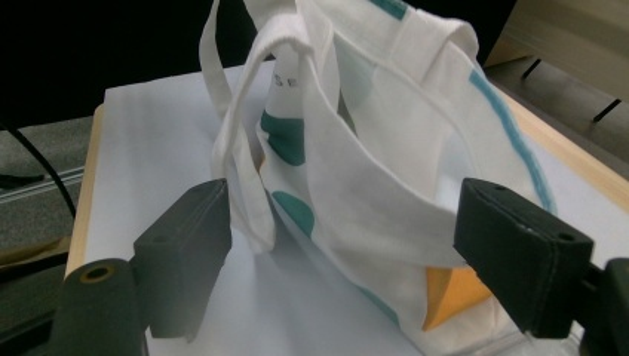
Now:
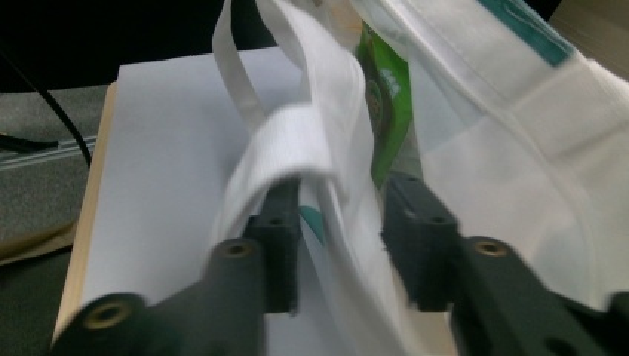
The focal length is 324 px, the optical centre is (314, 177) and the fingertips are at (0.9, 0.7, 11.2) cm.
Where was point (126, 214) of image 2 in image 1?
[119, 215]
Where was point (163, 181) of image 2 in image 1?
[152, 184]
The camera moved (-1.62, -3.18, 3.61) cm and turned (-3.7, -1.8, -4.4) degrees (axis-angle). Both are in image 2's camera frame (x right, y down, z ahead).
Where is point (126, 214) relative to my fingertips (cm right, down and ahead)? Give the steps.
Match in image 1: (119, 215)
Lens distortion: small
Corrected for the turn = (119, 215) rotated by (3.7, 1.8, 4.4) degrees = (132, 179)
Shift in y = 179 - 214 = -35 px
Pixels from centre = 179 - 177 = 2 px
Depth = (focal length * move down - pixels from centre * move ahead) / shift = (324 * (-3.18) - 2 * 3.61) / (-35) = (-1030.32 - 7.22) / (-35) = -1037.54 / (-35) = 29.6 cm
Right of the camera = (x - centre x) * depth / focal length = (126 - 314) * 29.6 / 324 = -17.2 cm
Down from the camera = (y - centre y) * depth / focal length = (214 - 177) * 29.6 / 324 = 3.4 cm
Offset = (right, down, depth) - fingertips = (-17.2, 3.4, 29.6) - (0.9, 0.7, 11.2) = (-18.1, 2.7, 18.4) cm
Would closing now pinch that exact spot? no
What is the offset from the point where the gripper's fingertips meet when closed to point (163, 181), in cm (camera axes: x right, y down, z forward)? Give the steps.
Match in image 1: (152, 184)
Lens distortion: small
Corrected for the turn = (152, 184) rotated by (3.7, 1.8, 4.4) degrees = (165, 151)
Shift in y = 151 - 181 = -30 px
Pixels from centre = 151 - 177 = -26 px
Depth = (focal length * move down - pixels from centre * move ahead) / shift = (324 * (-3.18) - (-26) * 3.61) / (-30) = (-1030.32 - (-93.86)) / (-30) = -936.46 / (-30) = 31.2 cm
Right of the camera = (x - centre x) * depth / focal length = (163 - 314) * 31.2 / 324 = -14.5 cm
Down from the camera = (y - centre y) * depth / focal length = (181 - 177) * 31.2 / 324 = 0.4 cm
Offset = (right, down, depth) - fingertips = (-14.5, 0.4, 31.2) - (0.9, 0.7, 11.2) = (-15.4, -0.3, 20.0) cm
Would closing now pinch that exact spot? no
